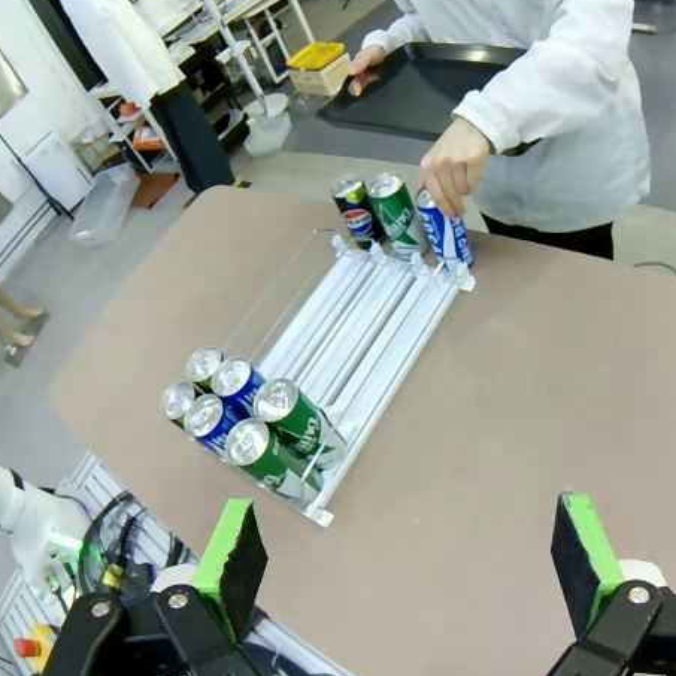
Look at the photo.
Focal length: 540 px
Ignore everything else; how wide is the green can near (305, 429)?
5.1 cm
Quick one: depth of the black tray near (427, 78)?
82.0 cm
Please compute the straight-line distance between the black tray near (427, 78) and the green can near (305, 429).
59.8 cm
